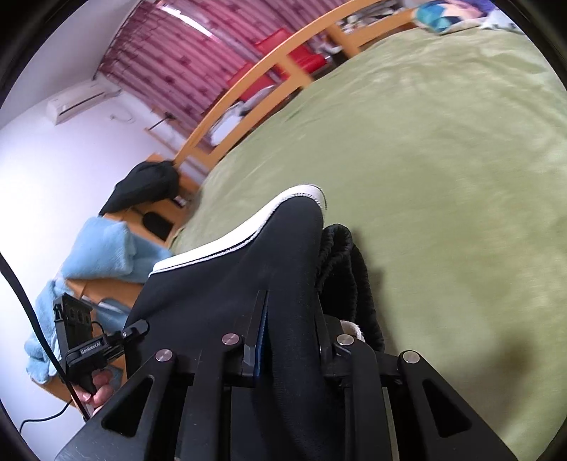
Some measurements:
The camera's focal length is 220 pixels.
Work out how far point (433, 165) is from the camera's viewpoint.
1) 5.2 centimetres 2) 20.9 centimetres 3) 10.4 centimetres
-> 2)
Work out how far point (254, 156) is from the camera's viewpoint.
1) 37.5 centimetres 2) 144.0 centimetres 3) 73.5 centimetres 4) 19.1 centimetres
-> 3)
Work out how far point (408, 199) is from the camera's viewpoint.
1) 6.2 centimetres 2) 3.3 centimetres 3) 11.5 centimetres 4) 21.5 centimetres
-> 4)
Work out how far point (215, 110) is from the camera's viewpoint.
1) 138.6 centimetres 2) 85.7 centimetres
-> 2)
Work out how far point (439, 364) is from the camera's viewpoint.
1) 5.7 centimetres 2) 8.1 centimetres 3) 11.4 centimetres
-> 3)
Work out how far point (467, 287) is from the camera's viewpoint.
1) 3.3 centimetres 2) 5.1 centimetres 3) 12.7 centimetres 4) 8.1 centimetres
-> 3)
